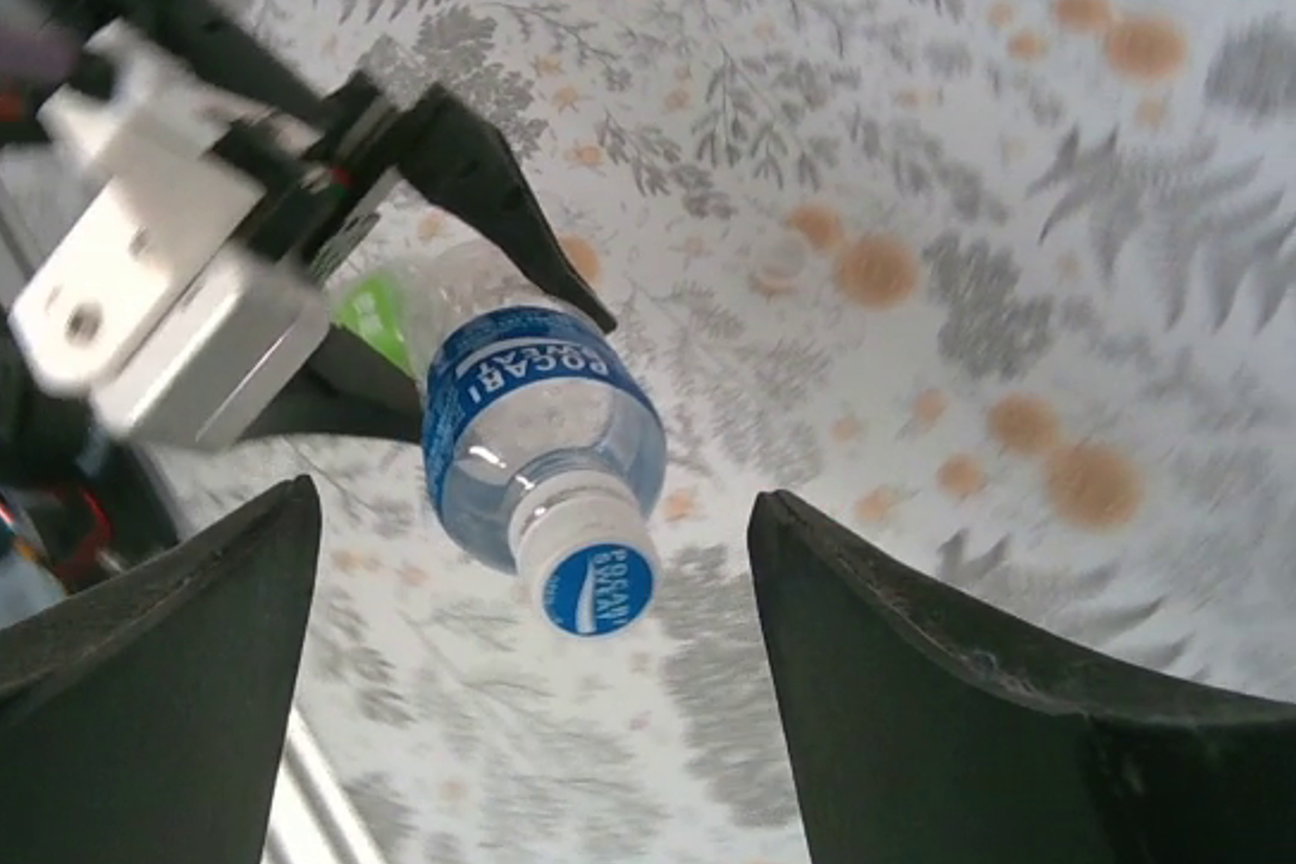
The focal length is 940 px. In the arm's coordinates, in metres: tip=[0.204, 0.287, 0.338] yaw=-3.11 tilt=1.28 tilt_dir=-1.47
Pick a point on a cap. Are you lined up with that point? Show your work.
Cap: at (597, 585)
Spot straight below the gripper: (593, 573)
Error right in the picture ≈ 0.000 m
Error up in the picture ≈ -0.002 m
Picture right, in the arm's axes = (cos(yaw), sin(yaw)) = (cos(-3.11), sin(-3.11)) = (-1.000, -0.032)
Picture up, in the arm's axes = (-sin(yaw), cos(yaw)) = (0.032, -1.000)
Move = error right × picture right + error up × picture up = 0.000 × (-1.000, -0.032) + (-0.002) × (0.032, -1.000) = (0.000, 0.002) m
Target = tip + move = (0.204, 0.287) + (0.000, 0.002) = (0.204, 0.289) m
Length of the move = √(0.000² + 0.002²) = 0.002 m
Lined up (within 0.02 m)? 0.002 < 0.02, so yes
